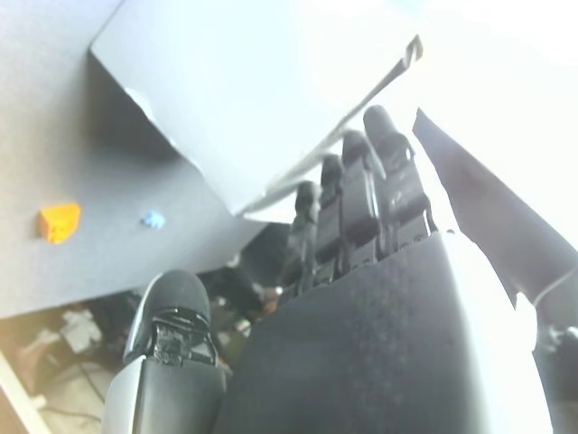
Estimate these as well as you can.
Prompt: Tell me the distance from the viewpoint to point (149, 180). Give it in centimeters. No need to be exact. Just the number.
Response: 36

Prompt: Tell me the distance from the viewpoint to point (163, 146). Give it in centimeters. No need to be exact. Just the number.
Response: 33

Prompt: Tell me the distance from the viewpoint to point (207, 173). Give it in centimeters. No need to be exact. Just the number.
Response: 18

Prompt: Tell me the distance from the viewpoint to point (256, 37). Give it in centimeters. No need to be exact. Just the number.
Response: 17

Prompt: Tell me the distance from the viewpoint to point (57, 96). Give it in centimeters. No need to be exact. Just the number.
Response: 21

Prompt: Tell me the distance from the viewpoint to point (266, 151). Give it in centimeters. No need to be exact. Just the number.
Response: 17

